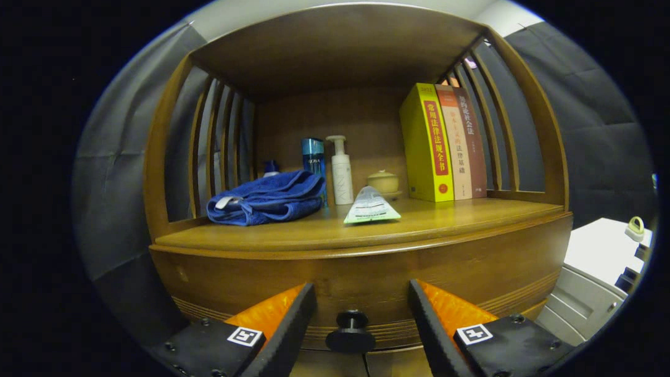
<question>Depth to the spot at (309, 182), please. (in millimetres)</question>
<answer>About 352 millimetres from the camera.</answer>
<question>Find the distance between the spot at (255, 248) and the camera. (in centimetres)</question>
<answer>About 15.7 centimetres.</answer>
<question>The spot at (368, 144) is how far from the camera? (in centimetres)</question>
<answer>That's 50.4 centimetres.</answer>
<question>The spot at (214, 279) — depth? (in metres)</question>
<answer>Somewhere near 0.154 metres.</answer>
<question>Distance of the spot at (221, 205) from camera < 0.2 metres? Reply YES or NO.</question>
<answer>NO</answer>
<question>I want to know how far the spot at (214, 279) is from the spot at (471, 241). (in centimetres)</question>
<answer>Approximately 23.8 centimetres.</answer>
